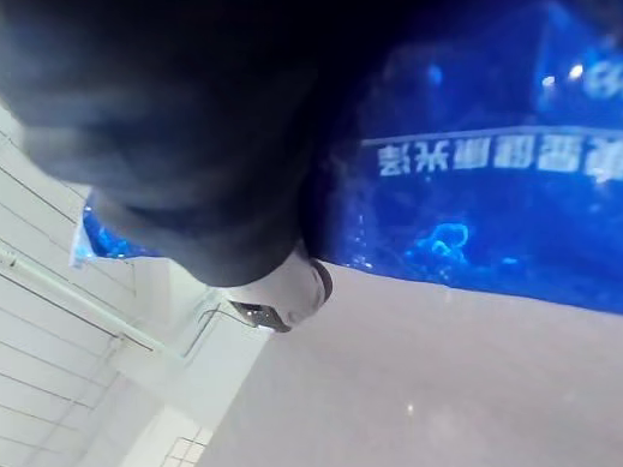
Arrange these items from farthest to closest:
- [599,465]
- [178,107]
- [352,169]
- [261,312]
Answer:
[599,465], [261,312], [352,169], [178,107]

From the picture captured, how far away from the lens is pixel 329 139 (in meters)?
0.067

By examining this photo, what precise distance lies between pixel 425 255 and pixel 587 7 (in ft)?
0.133

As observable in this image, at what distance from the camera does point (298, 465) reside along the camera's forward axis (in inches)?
50.44

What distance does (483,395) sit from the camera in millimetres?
1124

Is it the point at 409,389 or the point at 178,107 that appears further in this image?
the point at 409,389

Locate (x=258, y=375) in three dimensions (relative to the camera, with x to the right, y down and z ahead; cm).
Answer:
(-23.5, 62.4, 155.0)

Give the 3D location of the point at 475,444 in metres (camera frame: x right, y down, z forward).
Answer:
(0.519, 0.667, 1.104)

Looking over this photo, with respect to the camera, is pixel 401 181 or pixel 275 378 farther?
pixel 275 378

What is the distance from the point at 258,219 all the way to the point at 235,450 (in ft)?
5.327

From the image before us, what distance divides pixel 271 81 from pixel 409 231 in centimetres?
3.6

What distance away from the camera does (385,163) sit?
0.065 m

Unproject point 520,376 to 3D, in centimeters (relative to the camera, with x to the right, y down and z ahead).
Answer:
(56.9, 39.0, 96.8)

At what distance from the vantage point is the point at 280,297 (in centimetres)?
10.7

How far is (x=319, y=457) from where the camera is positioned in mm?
1263

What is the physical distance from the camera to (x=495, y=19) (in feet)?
0.165

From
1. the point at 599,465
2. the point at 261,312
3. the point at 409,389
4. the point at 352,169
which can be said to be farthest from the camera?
the point at 409,389

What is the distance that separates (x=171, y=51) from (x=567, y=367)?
109.1 centimetres

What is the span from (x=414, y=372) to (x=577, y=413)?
0.461m

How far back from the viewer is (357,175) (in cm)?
7.0

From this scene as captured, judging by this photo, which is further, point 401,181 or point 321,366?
point 321,366

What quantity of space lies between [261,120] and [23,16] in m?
0.028

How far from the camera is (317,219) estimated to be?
8.2 centimetres
